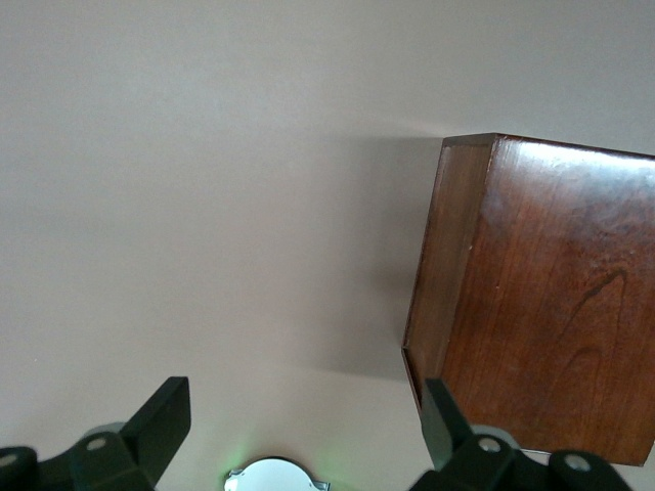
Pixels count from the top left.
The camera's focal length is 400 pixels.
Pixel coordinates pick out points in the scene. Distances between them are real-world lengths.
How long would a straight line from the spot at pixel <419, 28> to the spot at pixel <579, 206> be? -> 33.0 cm
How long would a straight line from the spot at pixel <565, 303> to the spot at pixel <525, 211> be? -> 11.0 cm
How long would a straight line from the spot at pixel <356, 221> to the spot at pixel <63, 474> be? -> 53.2 cm
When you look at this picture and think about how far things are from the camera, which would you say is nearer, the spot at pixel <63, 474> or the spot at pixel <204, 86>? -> The spot at pixel <63, 474>
